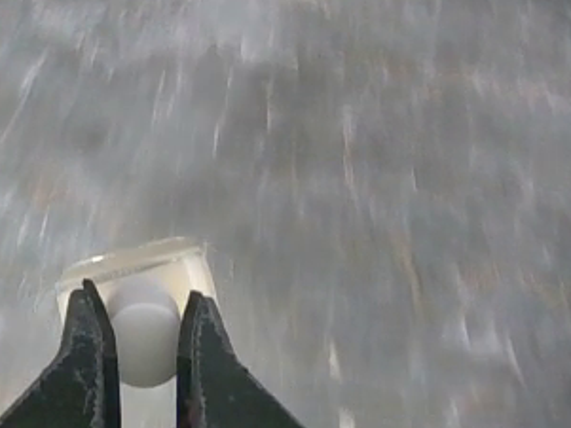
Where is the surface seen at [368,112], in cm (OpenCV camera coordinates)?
(2.7, -3.4, 25.7)

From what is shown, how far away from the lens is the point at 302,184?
10.00 inches

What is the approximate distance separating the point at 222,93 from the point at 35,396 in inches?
6.48

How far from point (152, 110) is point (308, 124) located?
5.2cm

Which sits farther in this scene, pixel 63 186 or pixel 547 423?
pixel 547 423

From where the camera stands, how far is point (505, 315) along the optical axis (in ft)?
0.925

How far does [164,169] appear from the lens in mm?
240

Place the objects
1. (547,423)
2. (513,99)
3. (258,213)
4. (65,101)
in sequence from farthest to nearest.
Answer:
(547,423)
(513,99)
(258,213)
(65,101)

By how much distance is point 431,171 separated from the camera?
26.7cm

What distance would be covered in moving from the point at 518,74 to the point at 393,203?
62 millimetres

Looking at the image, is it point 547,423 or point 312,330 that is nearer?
point 312,330

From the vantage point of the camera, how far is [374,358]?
27.0 cm

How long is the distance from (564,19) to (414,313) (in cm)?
11.4

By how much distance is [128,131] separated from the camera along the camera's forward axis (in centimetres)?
23.5

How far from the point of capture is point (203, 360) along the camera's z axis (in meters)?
0.106

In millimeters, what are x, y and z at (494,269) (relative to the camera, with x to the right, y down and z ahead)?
(73, 20, 278)

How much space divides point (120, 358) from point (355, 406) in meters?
0.178

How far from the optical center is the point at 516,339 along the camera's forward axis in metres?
0.284

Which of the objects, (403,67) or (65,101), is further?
(403,67)

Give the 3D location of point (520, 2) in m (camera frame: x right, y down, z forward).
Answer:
(0.079, -0.072, 0.268)

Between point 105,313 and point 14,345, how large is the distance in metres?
0.122

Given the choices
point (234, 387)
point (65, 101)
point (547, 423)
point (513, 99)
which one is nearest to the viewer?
point (234, 387)

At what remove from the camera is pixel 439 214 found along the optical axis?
0.884 ft
